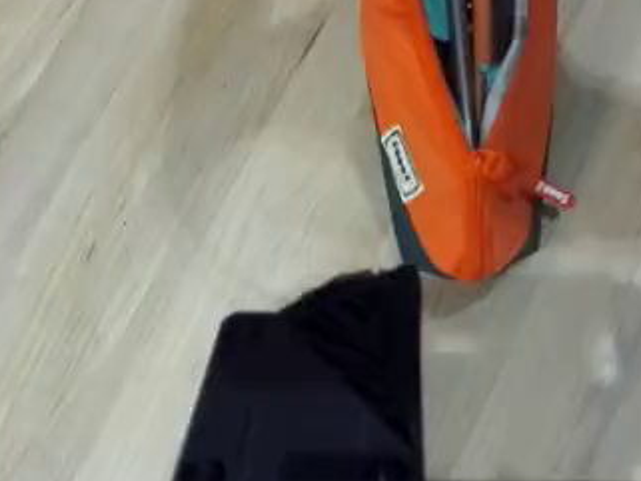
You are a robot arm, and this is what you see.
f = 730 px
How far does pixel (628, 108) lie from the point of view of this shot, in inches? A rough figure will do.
16
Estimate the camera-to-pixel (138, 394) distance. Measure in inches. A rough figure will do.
17
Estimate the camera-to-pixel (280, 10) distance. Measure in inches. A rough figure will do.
17
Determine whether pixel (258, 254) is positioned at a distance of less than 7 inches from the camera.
no
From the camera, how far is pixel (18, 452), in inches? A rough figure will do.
17
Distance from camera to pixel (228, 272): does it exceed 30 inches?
no
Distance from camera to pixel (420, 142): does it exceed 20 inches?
no
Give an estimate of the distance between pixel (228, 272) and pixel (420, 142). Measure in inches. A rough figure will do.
6
